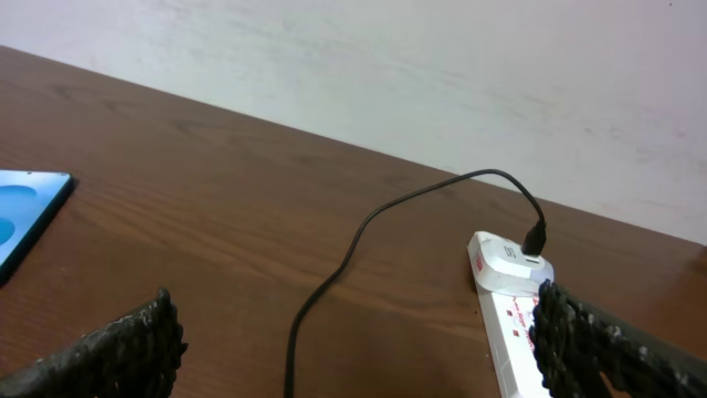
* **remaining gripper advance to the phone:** 0.229 m
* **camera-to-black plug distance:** 0.337 m
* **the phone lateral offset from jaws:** left 0.294 m
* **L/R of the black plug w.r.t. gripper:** right
